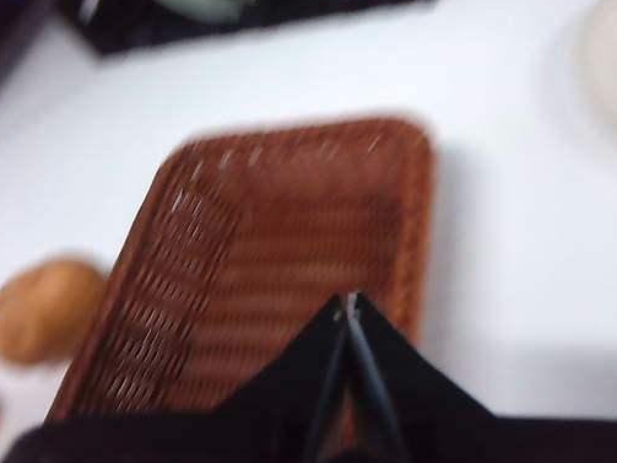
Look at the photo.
Q1. how far do I still have to push forward to be even with the tan potato at [39, 313]
I need it in cm.
A1. 20.1 centimetres

Q2. Am I to the right of the tan potato at [39, 313], meaning I should slide left? Return a boolean.
A2. True

